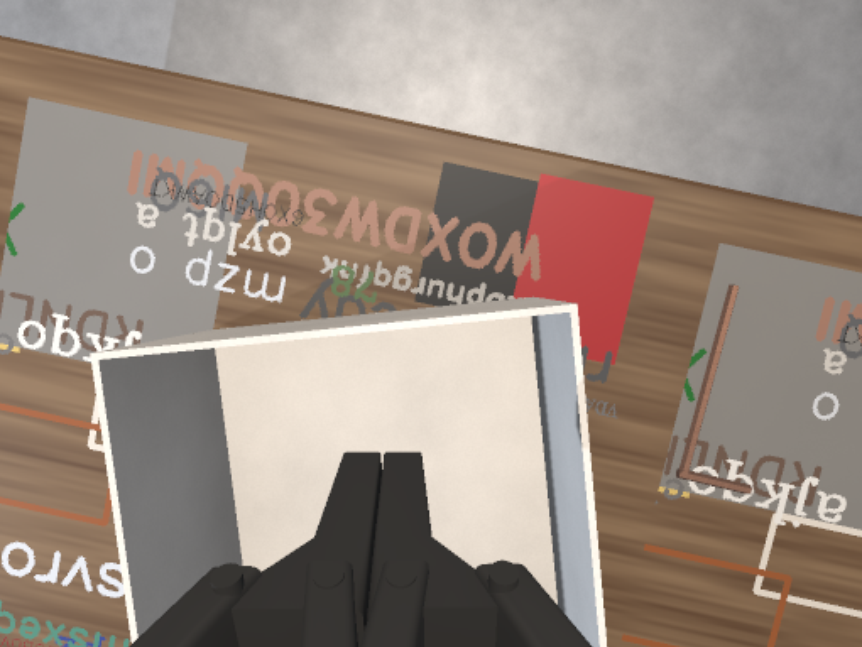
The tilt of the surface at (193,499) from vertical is 0 deg.
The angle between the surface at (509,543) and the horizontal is 0 deg.
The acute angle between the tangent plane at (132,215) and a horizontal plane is 0 deg.
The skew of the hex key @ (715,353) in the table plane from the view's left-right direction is 77 deg.
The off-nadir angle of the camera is 4 deg.
